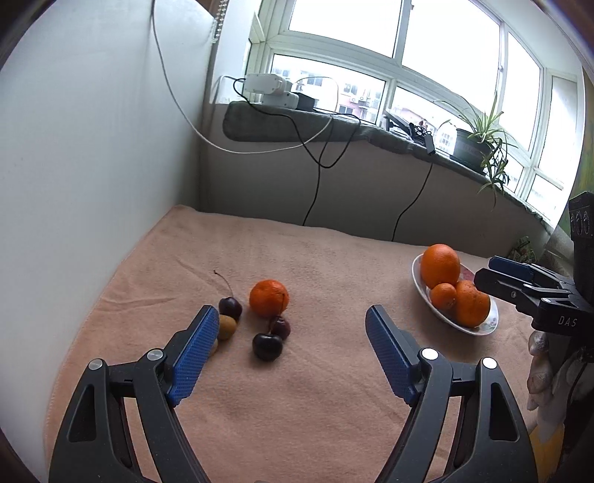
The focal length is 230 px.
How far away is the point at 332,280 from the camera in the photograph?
0.296 m

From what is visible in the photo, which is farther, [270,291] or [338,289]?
[338,289]

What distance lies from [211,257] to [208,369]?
0.156 metres

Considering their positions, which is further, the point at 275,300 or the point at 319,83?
the point at 319,83

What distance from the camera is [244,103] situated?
0.400m

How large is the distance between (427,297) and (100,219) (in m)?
0.417

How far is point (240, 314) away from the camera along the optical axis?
0.222 m

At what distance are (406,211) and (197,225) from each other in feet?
1.591

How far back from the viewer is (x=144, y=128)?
0.714ft

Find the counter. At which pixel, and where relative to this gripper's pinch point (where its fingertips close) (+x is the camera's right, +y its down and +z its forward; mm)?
(316, 409), offset (20, 100, 24)

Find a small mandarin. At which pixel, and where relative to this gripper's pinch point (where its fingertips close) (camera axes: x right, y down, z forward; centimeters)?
(268, 298), offset (-2.3, 1.6, 8.9)

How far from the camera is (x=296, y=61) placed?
0.908 metres

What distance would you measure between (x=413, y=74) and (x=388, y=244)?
1.173m

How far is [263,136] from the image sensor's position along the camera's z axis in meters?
0.434

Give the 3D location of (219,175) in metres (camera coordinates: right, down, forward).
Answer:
(-0.167, -0.164, 0.483)

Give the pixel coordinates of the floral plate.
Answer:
(483, 329)

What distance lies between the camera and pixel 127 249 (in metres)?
0.241

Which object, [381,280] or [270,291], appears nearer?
[270,291]

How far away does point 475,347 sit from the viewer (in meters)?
0.218

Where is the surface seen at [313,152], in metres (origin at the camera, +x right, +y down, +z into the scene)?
(0.045, -0.200, 0.454)
